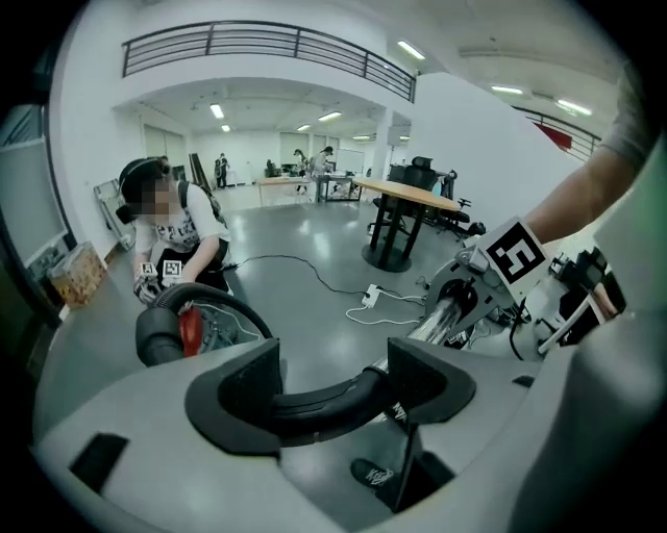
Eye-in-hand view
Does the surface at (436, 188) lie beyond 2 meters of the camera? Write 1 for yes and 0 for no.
0
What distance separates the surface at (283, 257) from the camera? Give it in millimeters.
about 1532 millimeters
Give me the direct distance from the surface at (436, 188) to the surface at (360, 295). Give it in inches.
about 48.4 inches
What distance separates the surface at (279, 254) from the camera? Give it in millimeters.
about 1572 millimeters
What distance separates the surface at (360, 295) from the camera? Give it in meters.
about 1.211 meters
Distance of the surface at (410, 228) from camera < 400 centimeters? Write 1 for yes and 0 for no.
1
